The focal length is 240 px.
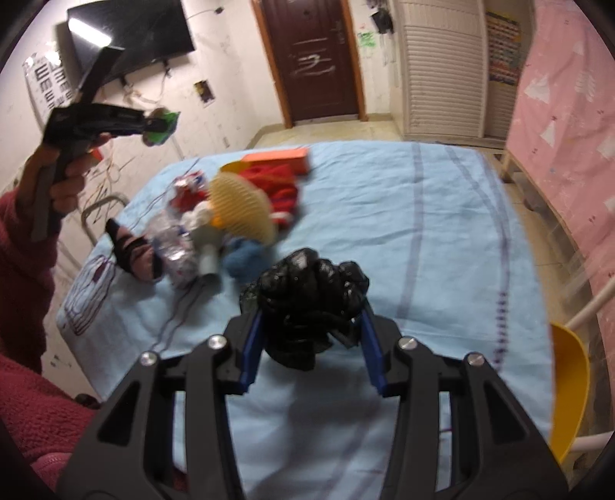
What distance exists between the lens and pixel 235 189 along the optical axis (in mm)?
174

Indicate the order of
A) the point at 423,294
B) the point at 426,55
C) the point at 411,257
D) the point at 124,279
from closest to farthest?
the point at 423,294 → the point at 411,257 → the point at 124,279 → the point at 426,55

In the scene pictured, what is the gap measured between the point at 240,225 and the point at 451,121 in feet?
6.78

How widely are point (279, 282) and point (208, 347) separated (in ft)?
0.13

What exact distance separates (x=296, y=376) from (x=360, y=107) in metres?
2.56

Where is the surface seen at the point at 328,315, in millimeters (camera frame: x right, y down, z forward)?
(7, 30, 96)

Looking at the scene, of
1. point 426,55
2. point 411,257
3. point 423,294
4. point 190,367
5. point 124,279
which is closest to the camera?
point 190,367

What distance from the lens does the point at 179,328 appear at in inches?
6.29

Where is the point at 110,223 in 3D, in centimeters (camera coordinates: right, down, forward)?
(-23.1, -2.2, 19.8)

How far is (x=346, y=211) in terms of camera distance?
218 mm

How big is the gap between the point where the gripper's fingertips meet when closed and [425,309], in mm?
74

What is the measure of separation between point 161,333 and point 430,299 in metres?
0.21

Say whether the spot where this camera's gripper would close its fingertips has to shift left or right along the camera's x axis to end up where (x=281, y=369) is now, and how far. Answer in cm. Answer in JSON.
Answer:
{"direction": "left", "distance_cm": 1.9}

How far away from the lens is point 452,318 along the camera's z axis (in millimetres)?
128

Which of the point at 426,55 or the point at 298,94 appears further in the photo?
the point at 298,94

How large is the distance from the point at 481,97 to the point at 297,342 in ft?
7.23

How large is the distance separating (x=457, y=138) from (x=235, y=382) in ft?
7.28

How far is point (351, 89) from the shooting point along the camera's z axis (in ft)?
6.72

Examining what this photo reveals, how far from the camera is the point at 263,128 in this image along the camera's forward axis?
2448 millimetres

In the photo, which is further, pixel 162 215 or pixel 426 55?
pixel 426 55

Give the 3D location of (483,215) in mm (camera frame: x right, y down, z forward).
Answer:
(161, -25, 178)

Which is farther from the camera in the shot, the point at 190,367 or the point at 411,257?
the point at 411,257

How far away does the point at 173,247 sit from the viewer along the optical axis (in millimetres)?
158

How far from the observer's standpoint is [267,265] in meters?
0.19

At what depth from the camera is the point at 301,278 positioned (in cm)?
9.9

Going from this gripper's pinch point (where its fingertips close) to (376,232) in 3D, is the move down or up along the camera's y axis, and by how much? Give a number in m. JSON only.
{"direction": "up", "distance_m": 0.045}

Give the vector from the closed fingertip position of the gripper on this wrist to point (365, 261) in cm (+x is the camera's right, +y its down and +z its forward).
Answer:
(4.0, -2.2, 4.6)
